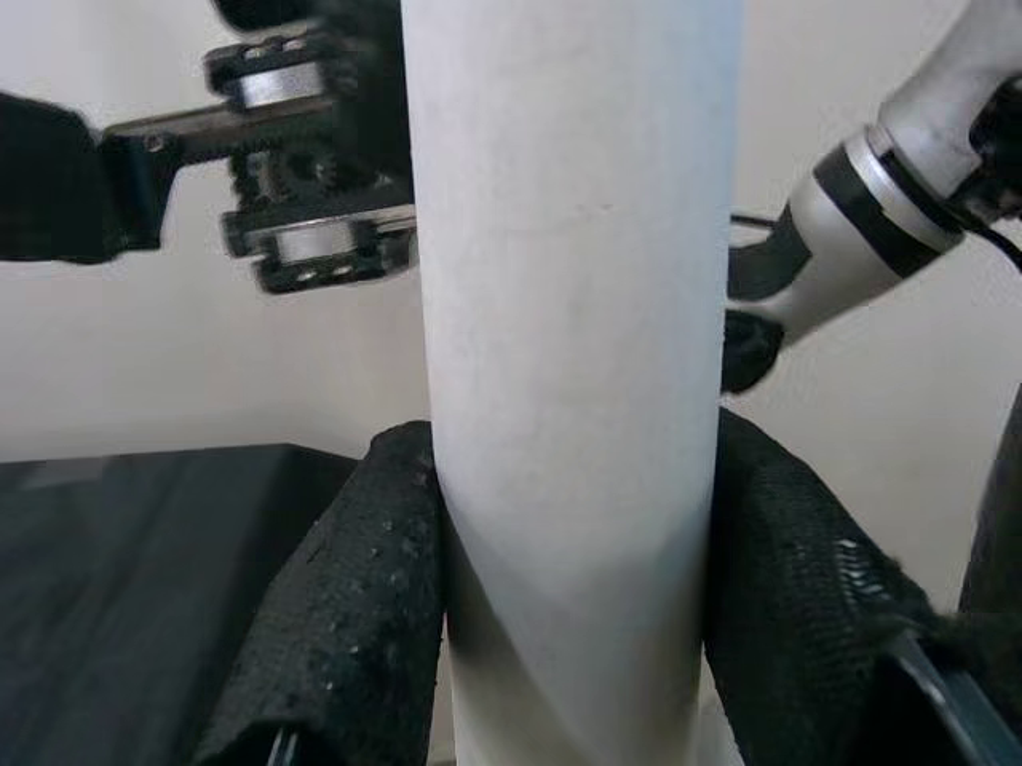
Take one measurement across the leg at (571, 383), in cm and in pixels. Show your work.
True span ≈ 3.1 cm
Edges: (430, 383), (719, 383)
Span in pixels = 719 - 430 = 289 px
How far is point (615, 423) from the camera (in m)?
0.064
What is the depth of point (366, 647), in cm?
5.6
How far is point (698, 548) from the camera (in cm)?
7.4
